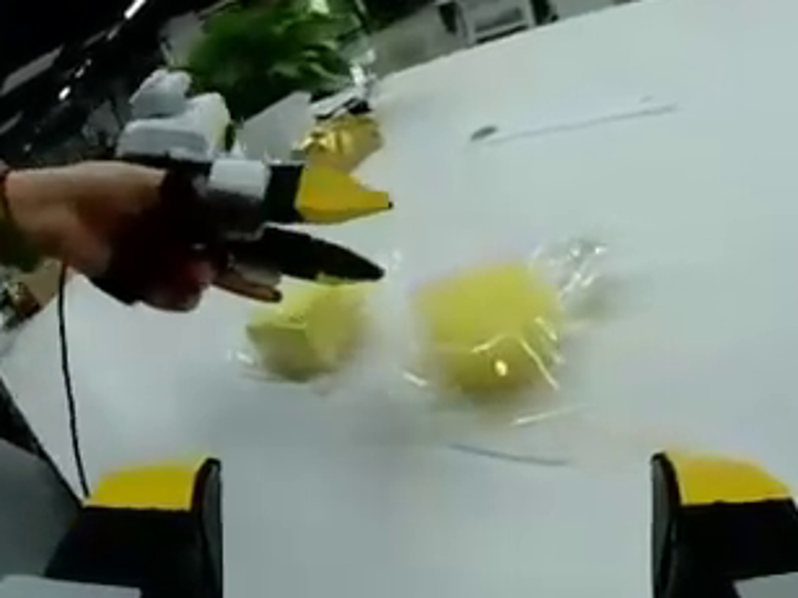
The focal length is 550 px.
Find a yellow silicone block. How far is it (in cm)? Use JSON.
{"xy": [490, 322], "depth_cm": 30.0}
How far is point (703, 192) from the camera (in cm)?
37.5
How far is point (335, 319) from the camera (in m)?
0.408
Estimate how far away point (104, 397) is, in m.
0.535
